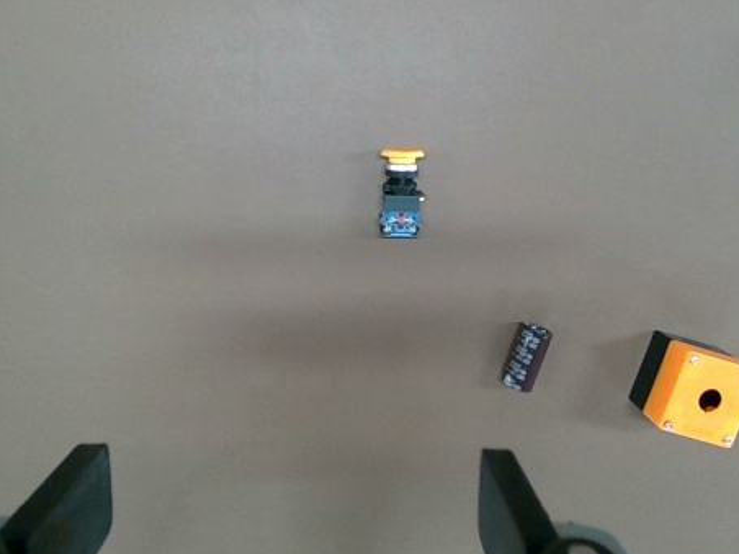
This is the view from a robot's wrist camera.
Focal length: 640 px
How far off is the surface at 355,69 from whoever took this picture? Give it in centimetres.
About 56.2 cm.

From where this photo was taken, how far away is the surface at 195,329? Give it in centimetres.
About 61.3 cm.

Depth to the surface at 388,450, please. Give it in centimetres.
About 65.0 cm.

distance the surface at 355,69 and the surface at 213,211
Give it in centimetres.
About 18.6 cm.

